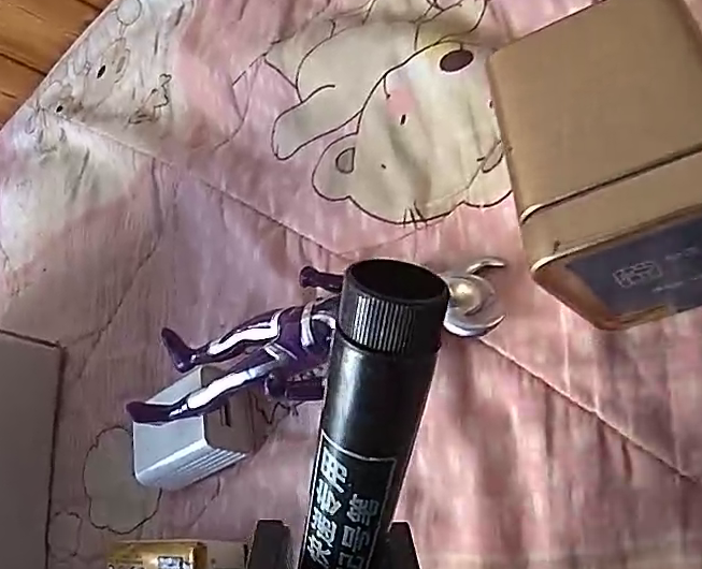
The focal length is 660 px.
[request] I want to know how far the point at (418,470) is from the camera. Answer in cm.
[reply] It's roughly 16.4 centimeters from the lens.
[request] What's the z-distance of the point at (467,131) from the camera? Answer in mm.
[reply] About 187 millimeters.
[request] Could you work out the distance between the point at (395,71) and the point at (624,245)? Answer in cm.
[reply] Around 12.8 centimeters, point to point.
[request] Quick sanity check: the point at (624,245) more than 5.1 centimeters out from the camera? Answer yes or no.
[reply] yes
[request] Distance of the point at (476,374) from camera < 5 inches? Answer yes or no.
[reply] no
